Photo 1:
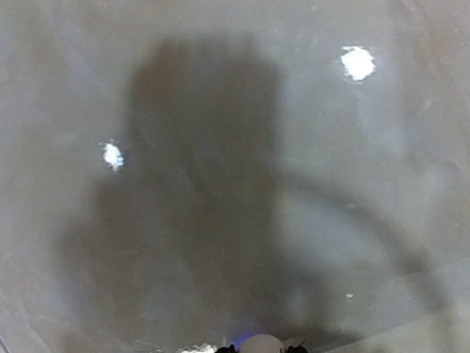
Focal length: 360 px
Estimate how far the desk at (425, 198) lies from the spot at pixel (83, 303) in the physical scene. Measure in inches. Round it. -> 4
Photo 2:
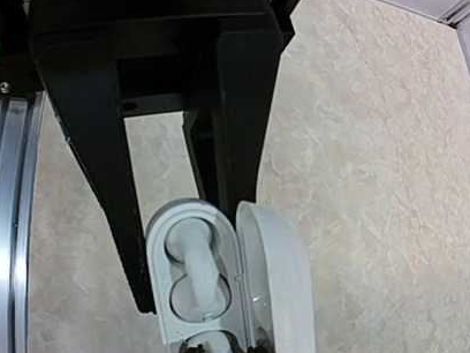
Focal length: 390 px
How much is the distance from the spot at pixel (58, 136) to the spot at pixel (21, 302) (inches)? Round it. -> 7
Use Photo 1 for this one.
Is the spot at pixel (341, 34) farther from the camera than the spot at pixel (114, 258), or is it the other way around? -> spot at pixel (114, 258)
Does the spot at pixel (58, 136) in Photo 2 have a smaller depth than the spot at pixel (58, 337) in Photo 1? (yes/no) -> no
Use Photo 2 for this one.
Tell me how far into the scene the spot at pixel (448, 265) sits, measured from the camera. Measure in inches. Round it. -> 20
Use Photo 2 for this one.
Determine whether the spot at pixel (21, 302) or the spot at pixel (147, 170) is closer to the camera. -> spot at pixel (21, 302)
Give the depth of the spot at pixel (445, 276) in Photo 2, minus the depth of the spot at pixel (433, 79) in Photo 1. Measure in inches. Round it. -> 17
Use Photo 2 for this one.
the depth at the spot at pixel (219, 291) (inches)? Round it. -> 4
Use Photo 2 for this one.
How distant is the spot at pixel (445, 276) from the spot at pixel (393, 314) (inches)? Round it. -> 5
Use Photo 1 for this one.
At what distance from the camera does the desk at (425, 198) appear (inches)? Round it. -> 3
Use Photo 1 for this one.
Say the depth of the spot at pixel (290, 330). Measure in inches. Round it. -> 4
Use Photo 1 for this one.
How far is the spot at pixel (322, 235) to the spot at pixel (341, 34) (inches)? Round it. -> 2
